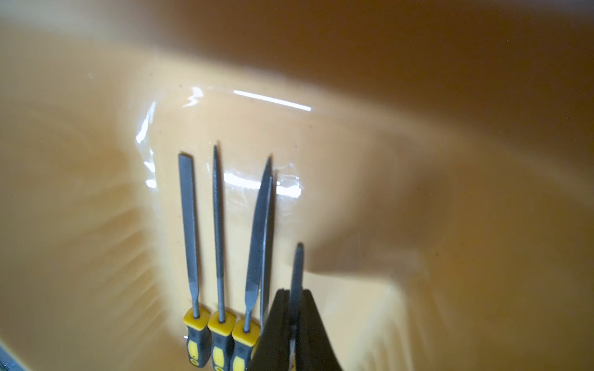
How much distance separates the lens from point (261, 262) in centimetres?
11.1

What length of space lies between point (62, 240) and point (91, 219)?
12mm

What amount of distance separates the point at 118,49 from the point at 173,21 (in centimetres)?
2.4

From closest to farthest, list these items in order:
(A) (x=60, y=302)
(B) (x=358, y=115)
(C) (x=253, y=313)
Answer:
1. (B) (x=358, y=115)
2. (A) (x=60, y=302)
3. (C) (x=253, y=313)

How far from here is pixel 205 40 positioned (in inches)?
2.91

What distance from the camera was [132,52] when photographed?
3.12 inches

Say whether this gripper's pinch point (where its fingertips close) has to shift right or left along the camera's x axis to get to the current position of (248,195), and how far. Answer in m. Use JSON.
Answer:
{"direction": "left", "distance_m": 0.022}

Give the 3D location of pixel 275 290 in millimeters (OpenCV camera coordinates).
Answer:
(-10, 57, 120)

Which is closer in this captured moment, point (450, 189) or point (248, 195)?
point (450, 189)

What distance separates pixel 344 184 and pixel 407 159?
0.076ft

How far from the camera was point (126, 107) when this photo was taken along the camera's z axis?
0.086 metres

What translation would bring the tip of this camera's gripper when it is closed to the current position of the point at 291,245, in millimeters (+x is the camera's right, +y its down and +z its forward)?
(-2, -22, 7)

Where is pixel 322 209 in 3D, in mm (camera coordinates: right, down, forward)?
(12, 10, 89)

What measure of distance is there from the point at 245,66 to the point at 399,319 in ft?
0.394

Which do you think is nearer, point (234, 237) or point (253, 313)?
point (234, 237)

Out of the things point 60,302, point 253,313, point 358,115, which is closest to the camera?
point 358,115

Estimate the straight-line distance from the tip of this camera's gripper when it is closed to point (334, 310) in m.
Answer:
0.033

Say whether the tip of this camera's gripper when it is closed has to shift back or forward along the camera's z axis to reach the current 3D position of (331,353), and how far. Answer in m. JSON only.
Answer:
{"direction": "back", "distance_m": 0.034}

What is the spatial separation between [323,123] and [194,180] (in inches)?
2.62

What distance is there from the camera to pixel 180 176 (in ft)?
0.328

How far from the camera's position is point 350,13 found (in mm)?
61

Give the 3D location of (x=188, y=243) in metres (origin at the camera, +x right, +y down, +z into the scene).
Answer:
(-0.060, 0.032, 0.119)

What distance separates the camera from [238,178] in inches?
3.68

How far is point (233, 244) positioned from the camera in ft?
0.370

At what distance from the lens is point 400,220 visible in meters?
0.082

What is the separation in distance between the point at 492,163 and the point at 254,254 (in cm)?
10.3

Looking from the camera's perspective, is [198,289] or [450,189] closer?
[450,189]
